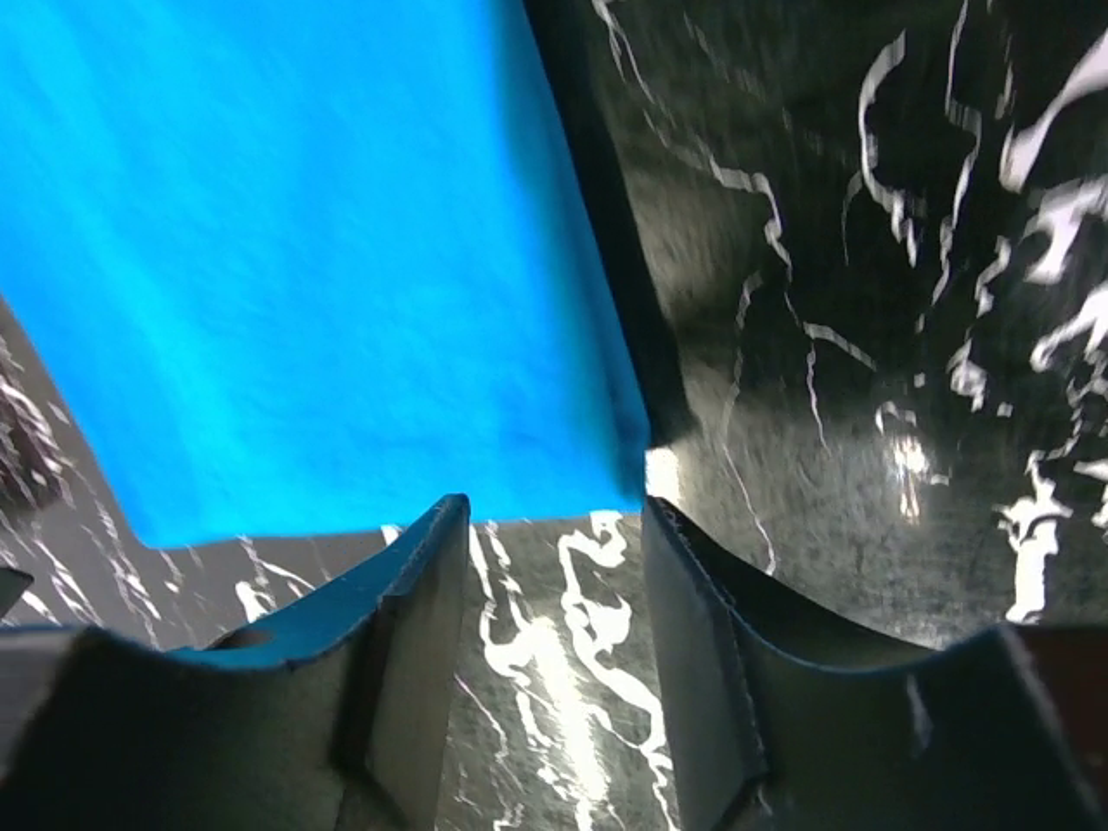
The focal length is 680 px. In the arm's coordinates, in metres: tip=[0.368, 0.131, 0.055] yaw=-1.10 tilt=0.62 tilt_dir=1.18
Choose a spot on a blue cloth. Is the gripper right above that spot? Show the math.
Blue cloth: at (302, 277)
Spot straight below the gripper: (604, 454)
Gap right in the picture ≈ -0.090 m
Gap up in the picture ≈ 0.039 m
Picture right, in the arm's axes = (cos(yaw), sin(yaw)) = (cos(-1.10), sin(-1.10)) = (0.454, -0.891)
Picture up, in the arm's axes = (-sin(yaw), cos(yaw)) = (0.891, 0.454)
Move = gap right × picture right + gap up × picture up = -0.090 × (0.454, -0.891) + 0.039 × (0.891, 0.454) = (-0.006, 0.098) m
New position = tip + move = (0.368, 0.131) + (-0.006, 0.098) = (0.362, 0.229) m
Length of the move = √((-0.006)² + 0.098²) = 0.098 m
Lined up (within 0.02 m)? 0.098 ≥ 0.02, so no
